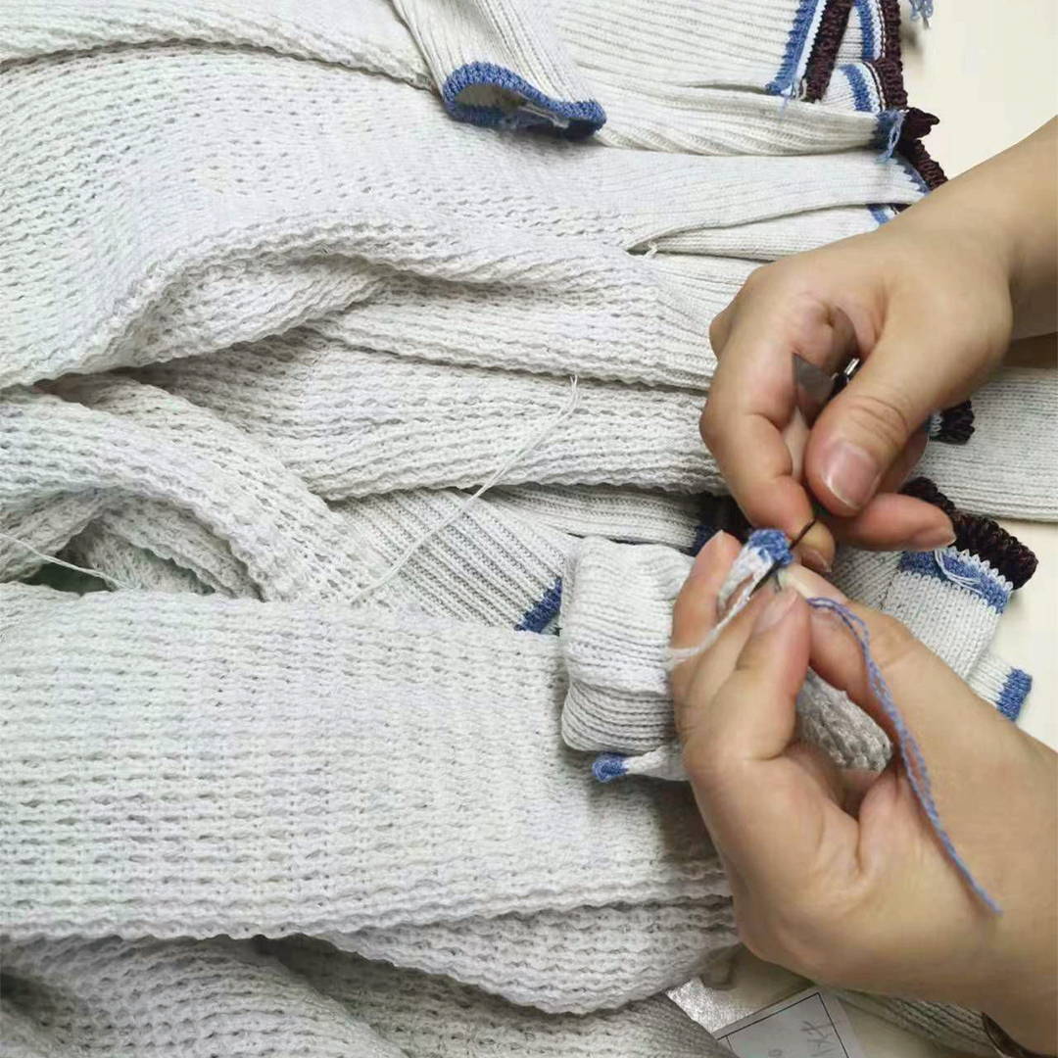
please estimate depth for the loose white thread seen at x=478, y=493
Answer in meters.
0.46 meters.
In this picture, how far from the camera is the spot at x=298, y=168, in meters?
Roughly 0.44 meters.
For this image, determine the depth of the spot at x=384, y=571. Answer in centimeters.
I'd estimate 46 centimeters.
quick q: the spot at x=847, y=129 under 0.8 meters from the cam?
Yes
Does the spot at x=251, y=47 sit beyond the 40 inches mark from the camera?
No
